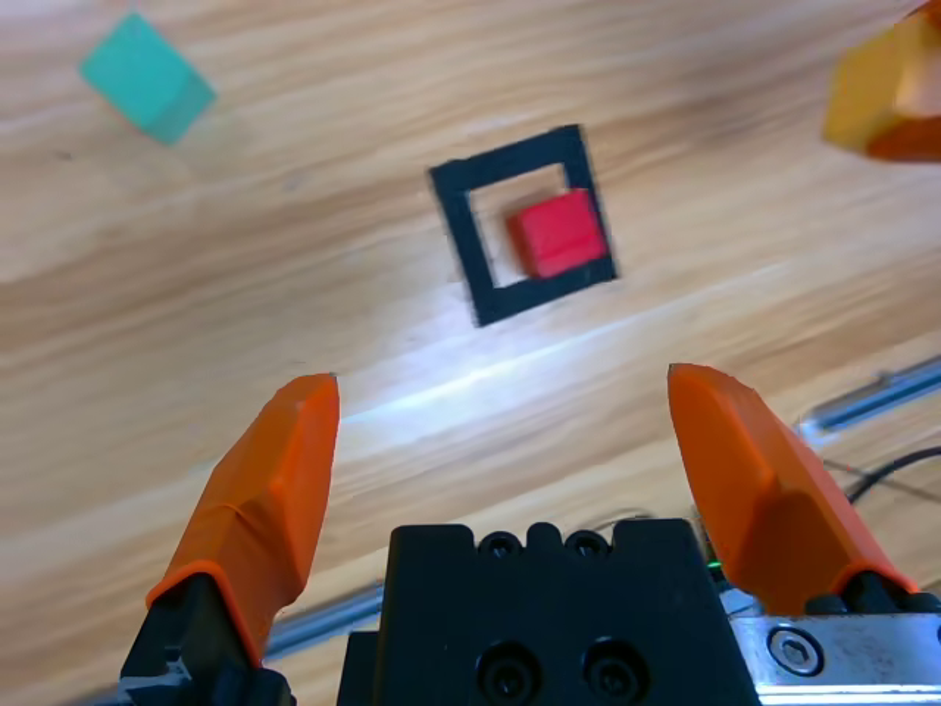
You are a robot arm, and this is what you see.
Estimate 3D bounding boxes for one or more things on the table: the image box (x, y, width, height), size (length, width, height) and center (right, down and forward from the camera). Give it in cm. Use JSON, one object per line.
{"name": "teal cube", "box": [79, 13, 137, 131], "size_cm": [4.5, 4.1, 4.1], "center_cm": [-16.4, -13.9, 29.9]}

